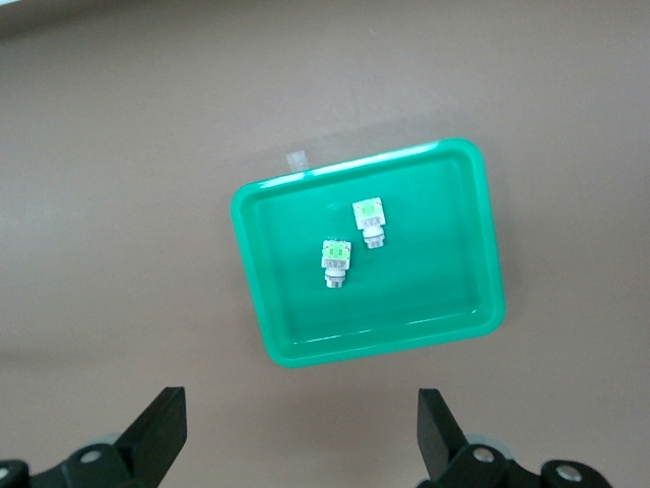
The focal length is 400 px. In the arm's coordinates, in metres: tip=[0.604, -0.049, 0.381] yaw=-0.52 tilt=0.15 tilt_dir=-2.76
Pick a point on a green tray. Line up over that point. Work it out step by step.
Green tray: at (428, 289)
Where the gripper would land: (346, 236)
Error right in the image: about 0.114 m
Error up in the image: about -0.076 m
Image right, in the arm's axes = (cos(yaw), sin(yaw)) = (cos(-0.52), sin(-0.52)) = (0.868, -0.497)
Image up, in the arm's axes = (-sin(yaw), cos(yaw)) = (0.497, 0.868)
Move = error right * image right + error up * image up = 0.114 * (0.868, -0.497) + (-0.076) * (0.497, 0.868) = (0.061, -0.123) m
Target = tip + move = (0.604, -0.049) + (0.061, -0.123) = (0.665, -0.172) m
Distance to move = sqrt(0.061^2 + (-0.123)^2) = 0.137 m
Lined up already (within 0.02 m)? 0.137 >= 0.02, so no
